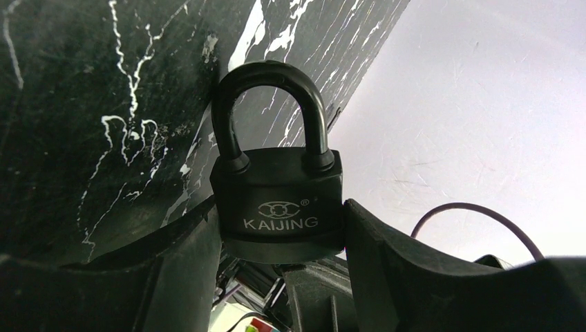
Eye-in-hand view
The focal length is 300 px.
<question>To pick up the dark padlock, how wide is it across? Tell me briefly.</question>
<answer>I'd put it at 5.1 centimetres.</answer>
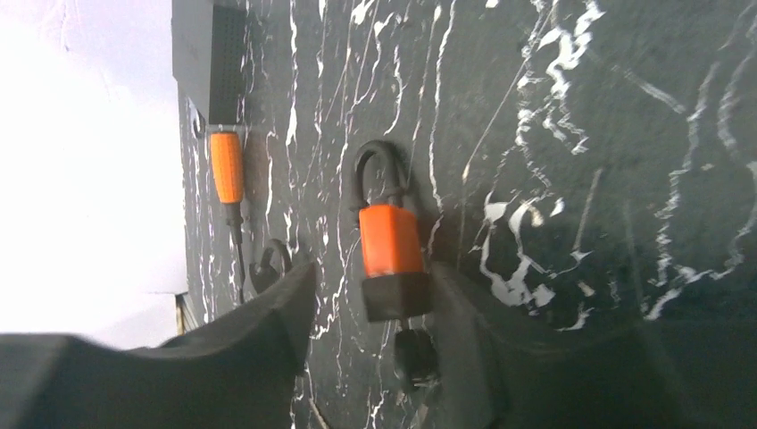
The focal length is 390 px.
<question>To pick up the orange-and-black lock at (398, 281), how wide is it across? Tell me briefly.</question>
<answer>I'd put it at 2.4 centimetres.</answer>
